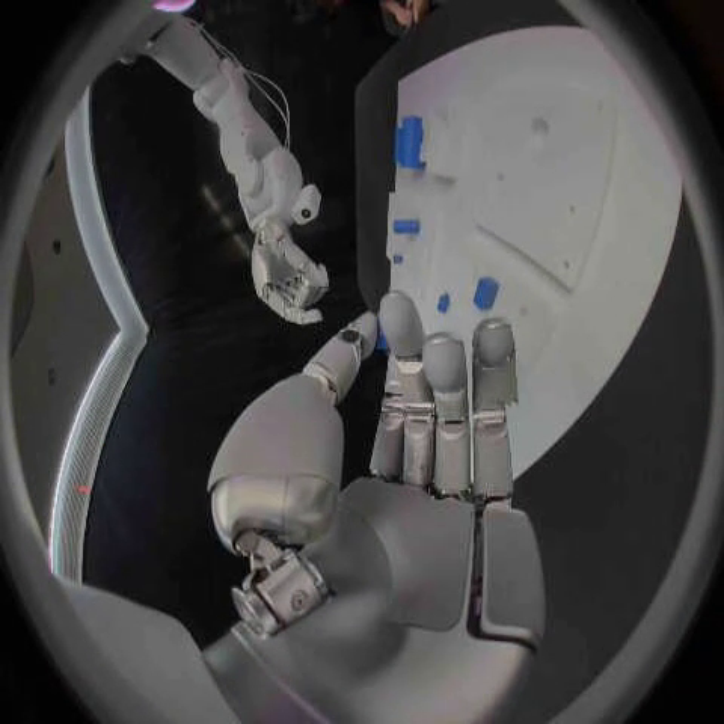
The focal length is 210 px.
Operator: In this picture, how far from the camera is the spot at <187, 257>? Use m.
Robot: 0.846 metres
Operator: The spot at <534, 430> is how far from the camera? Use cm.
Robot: 14.1 centimetres
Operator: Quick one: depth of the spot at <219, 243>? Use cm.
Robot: 83.0 centimetres
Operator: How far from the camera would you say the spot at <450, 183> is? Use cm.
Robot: 19.4 centimetres
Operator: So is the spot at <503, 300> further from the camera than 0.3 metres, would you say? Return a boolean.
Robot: false
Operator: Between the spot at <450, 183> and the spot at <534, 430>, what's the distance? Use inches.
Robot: 9.1 inches
